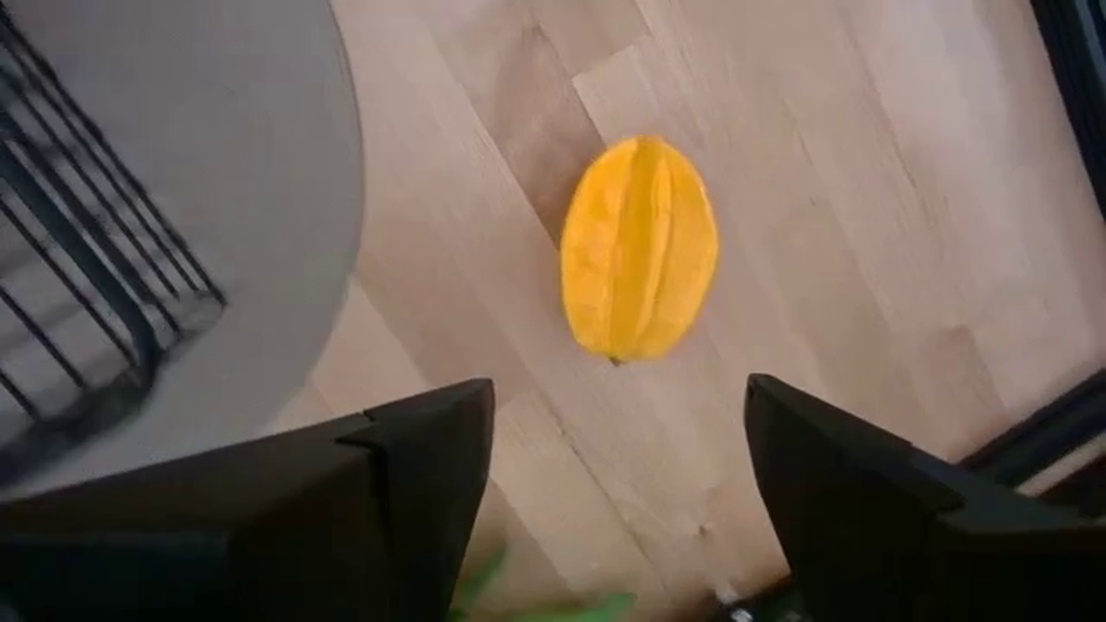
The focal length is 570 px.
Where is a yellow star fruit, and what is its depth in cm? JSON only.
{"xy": [640, 246], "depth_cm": 23.5}
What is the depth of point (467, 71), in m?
0.26
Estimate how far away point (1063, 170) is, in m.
0.32
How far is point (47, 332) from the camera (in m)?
0.26
